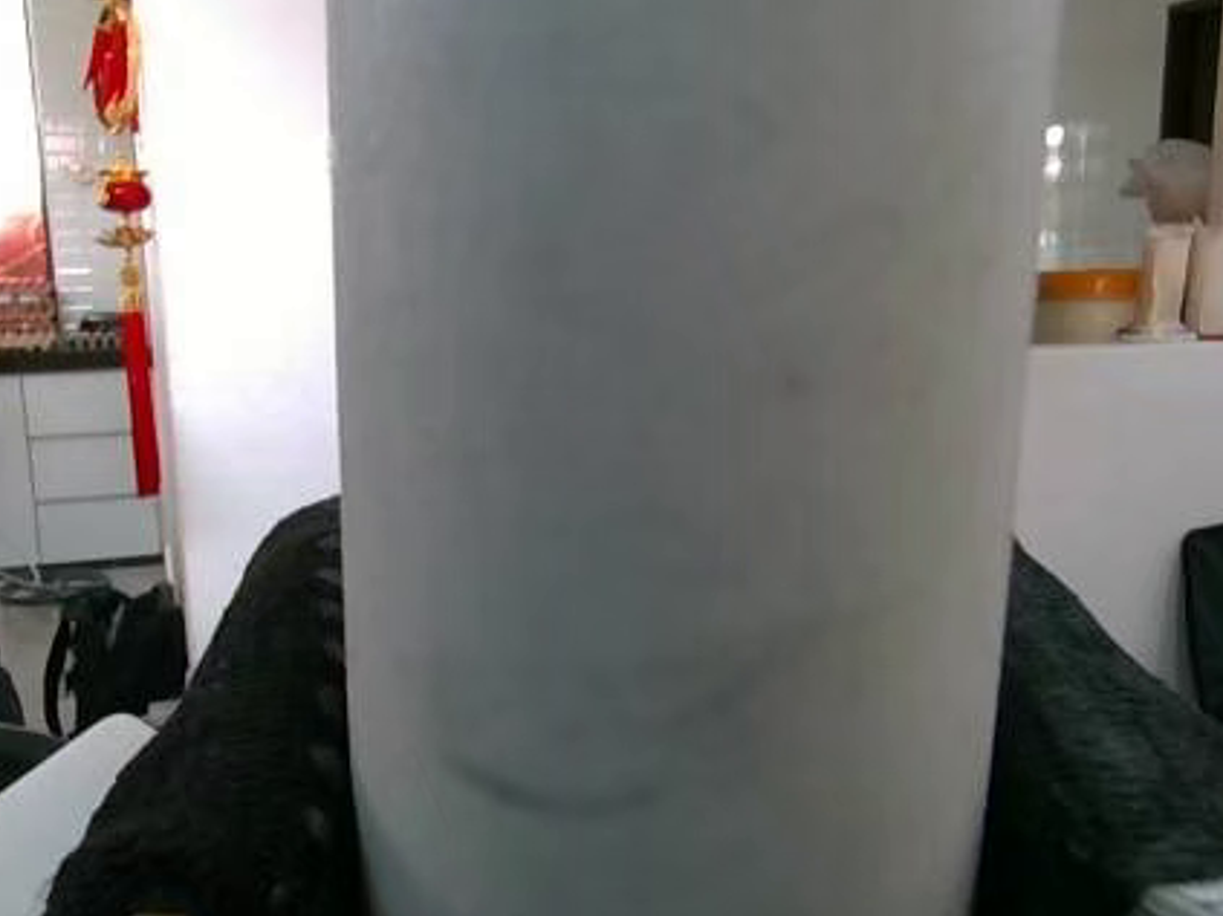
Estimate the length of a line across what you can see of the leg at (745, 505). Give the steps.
Real size ~ 3.3 cm
Edge pixels: (348, 505), (1013, 505)
Size in pixels = 1013 - 348 = 665 px
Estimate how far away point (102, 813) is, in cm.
6.3
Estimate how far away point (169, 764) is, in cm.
6.2
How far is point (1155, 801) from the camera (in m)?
0.06
